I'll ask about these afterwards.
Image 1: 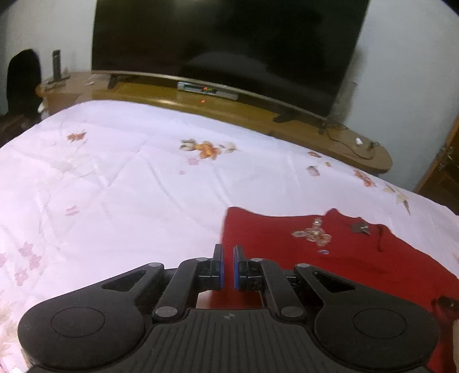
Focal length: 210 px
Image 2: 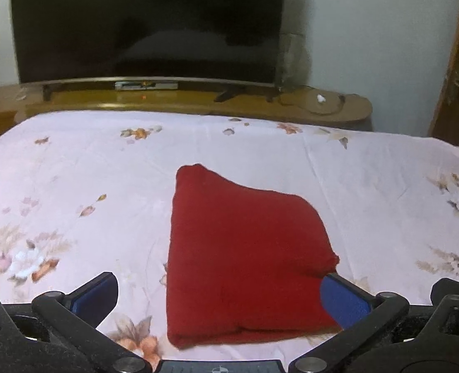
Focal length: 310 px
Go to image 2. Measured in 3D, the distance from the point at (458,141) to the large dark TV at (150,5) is 1.672 m.
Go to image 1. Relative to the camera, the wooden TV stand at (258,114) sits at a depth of 0.821 m.
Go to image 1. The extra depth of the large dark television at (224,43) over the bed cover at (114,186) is 0.431 m.
